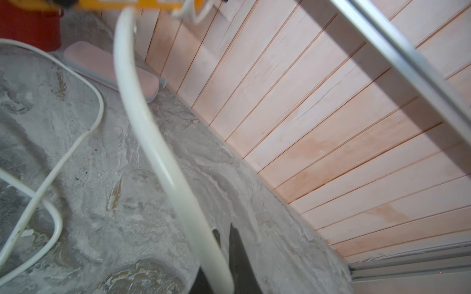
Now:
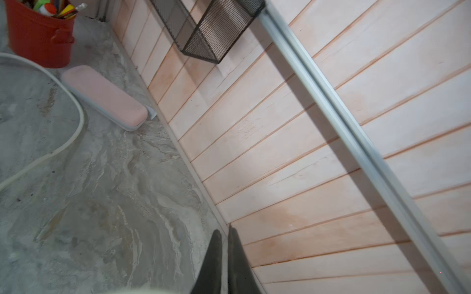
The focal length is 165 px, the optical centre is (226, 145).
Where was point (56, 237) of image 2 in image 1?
[124, 204]
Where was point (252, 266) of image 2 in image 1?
[288, 202]
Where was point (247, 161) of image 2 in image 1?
[269, 104]
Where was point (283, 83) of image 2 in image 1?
[297, 7]
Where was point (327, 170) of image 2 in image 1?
[352, 85]
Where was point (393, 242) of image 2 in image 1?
[421, 132]
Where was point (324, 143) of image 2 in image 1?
[347, 58]
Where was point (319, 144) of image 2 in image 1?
[342, 61]
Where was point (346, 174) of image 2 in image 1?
[371, 83]
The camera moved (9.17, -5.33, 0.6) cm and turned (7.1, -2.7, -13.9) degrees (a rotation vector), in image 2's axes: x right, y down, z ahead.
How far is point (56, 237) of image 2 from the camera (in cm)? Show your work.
Match in image 1: (124, 204)
Lens distortion: small, but non-square pixels can throw off triangulation
Estimated depth ≈ 25.4 cm
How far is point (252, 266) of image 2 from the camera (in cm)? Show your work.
Match in image 1: (288, 202)
Lens distortion: small, but non-square pixels can throw off triangulation
Estimated depth ≈ 47.5 cm
